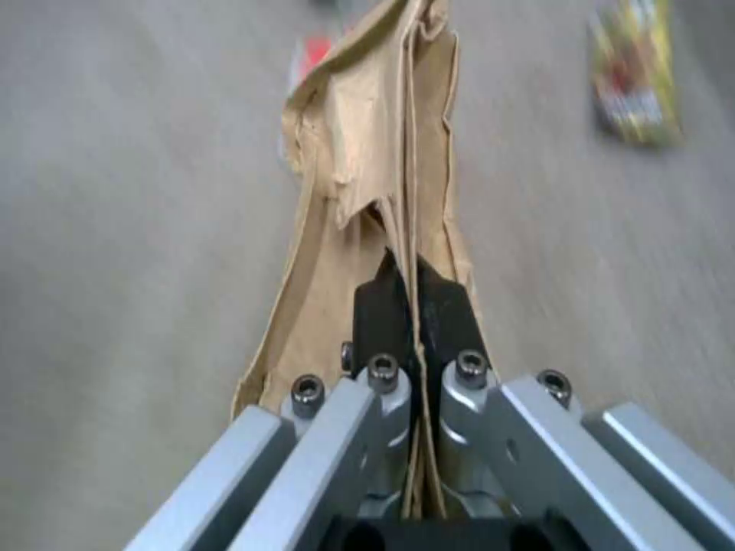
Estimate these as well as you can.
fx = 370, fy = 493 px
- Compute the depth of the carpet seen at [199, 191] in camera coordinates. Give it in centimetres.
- ~34.7 cm
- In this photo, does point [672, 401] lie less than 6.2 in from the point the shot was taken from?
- no
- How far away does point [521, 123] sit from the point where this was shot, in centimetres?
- ~37.3 cm
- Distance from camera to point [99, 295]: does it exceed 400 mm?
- no
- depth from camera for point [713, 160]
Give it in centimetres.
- ~34.0 cm
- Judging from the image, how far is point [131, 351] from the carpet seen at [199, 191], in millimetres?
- ~126 mm
